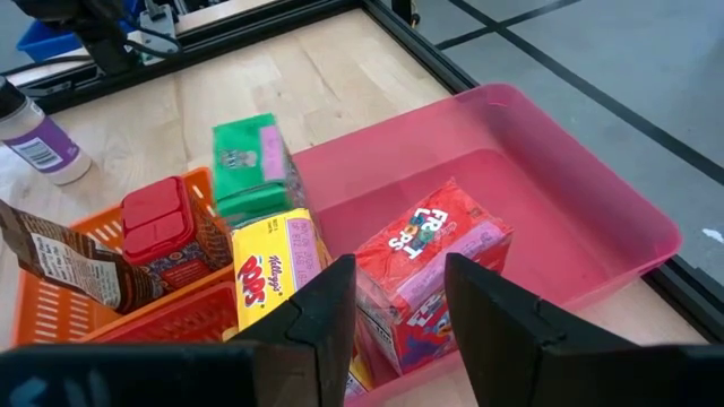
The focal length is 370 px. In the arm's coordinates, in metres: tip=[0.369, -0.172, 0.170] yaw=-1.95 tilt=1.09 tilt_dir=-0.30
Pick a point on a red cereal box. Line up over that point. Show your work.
Red cereal box: pixel (446, 226)
Spot straight below the gripper: (414, 371)
Error right in the image ≈ 0.021 m
Error up in the image ≈ 0.043 m
Image right, in the arm's axes = (cos(yaw), sin(yaw)) = (cos(-1.95), sin(-1.95)) = (-0.370, -0.929)
Image up, in the arm's axes = (-sin(yaw), cos(yaw)) = (0.929, -0.370)
Move = error right · image right + error up · image up = 0.021 · (-0.370, -0.929) + 0.043 · (0.929, -0.370) = (0.032, -0.035) m
New position = tip + move = (0.369, -0.172) + (0.032, -0.035) = (0.401, -0.207) m
Length of the move = √(0.032² + (-0.035)²) = 0.047 m
Lined up already (within 0.02 m)? 0.047 ≥ 0.02, so no
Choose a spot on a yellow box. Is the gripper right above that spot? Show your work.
Yellow box: pixel (279, 250)
Spot straight below the gripper: (414, 371)
Error right in the image ≈ -0.054 m
Error up in the image ≈ 0.035 m
Image right, in the arm's axes = (cos(yaw), sin(yaw)) = (cos(-1.95), sin(-1.95)) = (-0.370, -0.929)
Image up, in the arm's axes = (-sin(yaw), cos(yaw)) = (0.929, -0.370)
Move = error right · image right + error up · image up = -0.054 · (-0.370, -0.929) + 0.035 · (0.929, -0.370) = (0.052, 0.037) m
New position = tip + move = (0.369, -0.172) + (0.052, 0.037) = (0.421, -0.135) m
Length of the move = √(0.052² + 0.037²) = 0.064 m
Lined up (within 0.02 m)? 0.064 ≥ 0.02, so no
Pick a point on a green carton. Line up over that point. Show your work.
Green carton: pixel (257, 185)
Spot straight below the gripper: (414, 371)
Error right in the image ≈ -0.075 m
Error up in the image ≈ 0.082 m
Image right, in the arm's axes = (cos(yaw), sin(yaw)) = (cos(-1.95), sin(-1.95)) = (-0.370, -0.929)
Image up, in the arm's axes = (-sin(yaw), cos(yaw)) = (0.929, -0.370)
Move = error right · image right + error up · image up = -0.075 · (-0.370, -0.929) + 0.082 · (0.929, -0.370) = (0.104, 0.039) m
New position = tip + move = (0.369, -0.172) + (0.104, 0.039) = (0.473, -0.133) m
Length of the move = √(0.104² + 0.039²) = 0.111 m
Lined up already (within 0.02 m)? 0.111 ≥ 0.02, so no
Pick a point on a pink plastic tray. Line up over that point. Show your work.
Pink plastic tray: pixel (594, 236)
Spot straight below the gripper: (414, 371)
Error right in the image ≈ 0.142 m
Error up in the image ≈ 0.106 m
Image right, in the arm's axes = (cos(yaw), sin(yaw)) = (cos(-1.95), sin(-1.95)) = (-0.370, -0.929)
Image up, in the arm's axes = (-sin(yaw), cos(yaw)) = (0.929, -0.370)
Move = error right · image right + error up · image up = 0.142 · (-0.370, -0.929) + 0.106 · (0.929, -0.370) = (0.046, -0.171) m
New position = tip + move = (0.369, -0.172) + (0.046, -0.171) = (0.415, -0.343) m
Length of the move = √(0.046² + (-0.171)²) = 0.177 m
Lined up already (within 0.02 m)? 0.177 ≥ 0.02, so no
